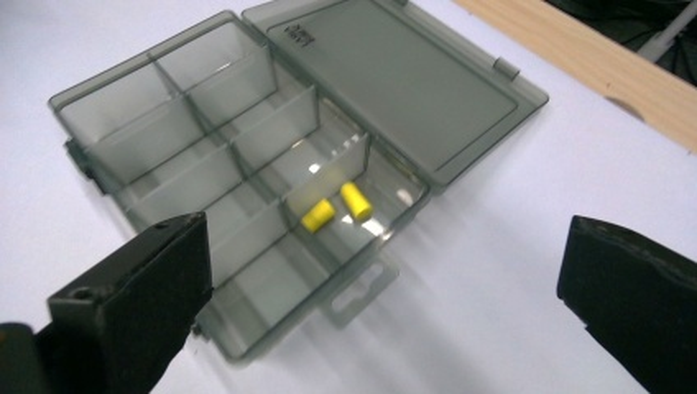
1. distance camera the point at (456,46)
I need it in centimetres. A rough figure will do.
approx. 29 centimetres
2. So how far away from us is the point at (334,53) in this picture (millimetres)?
approx. 284 millimetres
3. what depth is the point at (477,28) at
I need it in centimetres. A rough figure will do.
approx. 31 centimetres
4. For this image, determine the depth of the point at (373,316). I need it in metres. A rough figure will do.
approx. 0.20 metres
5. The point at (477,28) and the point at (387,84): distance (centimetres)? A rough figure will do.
approx. 11 centimetres
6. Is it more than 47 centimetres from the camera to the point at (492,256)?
no
